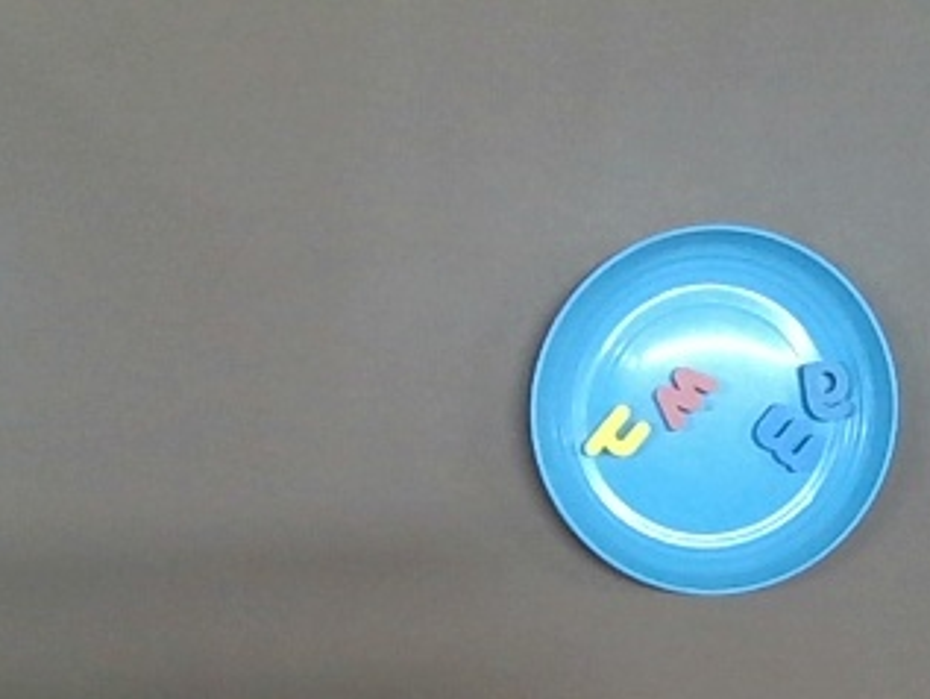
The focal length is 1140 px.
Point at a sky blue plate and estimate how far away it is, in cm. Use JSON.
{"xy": [714, 397], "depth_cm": 62.5}
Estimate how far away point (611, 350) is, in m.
0.620
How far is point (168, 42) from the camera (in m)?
0.604
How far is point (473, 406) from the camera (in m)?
0.629
